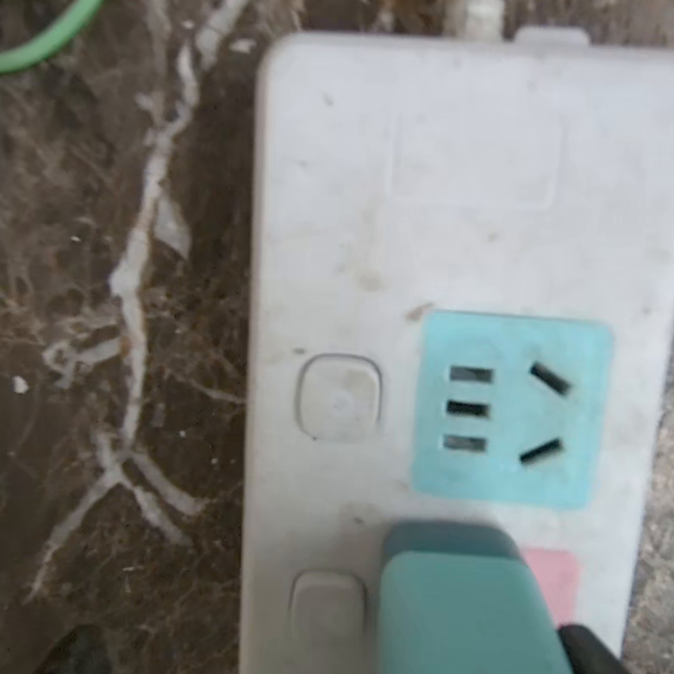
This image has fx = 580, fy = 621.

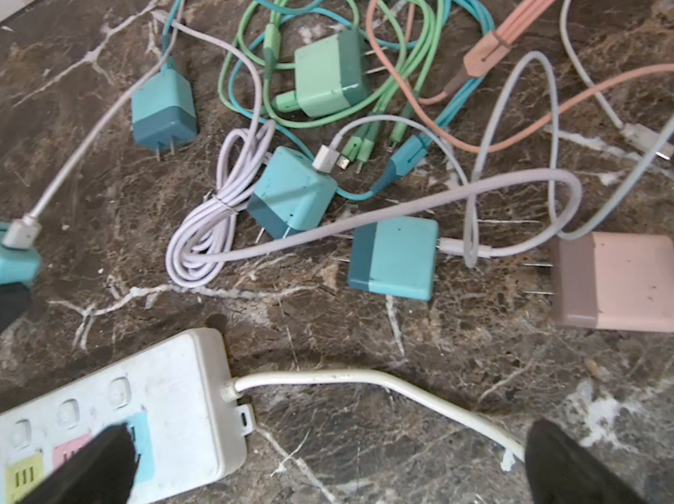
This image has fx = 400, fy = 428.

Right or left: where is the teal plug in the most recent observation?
left
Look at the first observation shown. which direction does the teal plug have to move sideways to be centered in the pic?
left
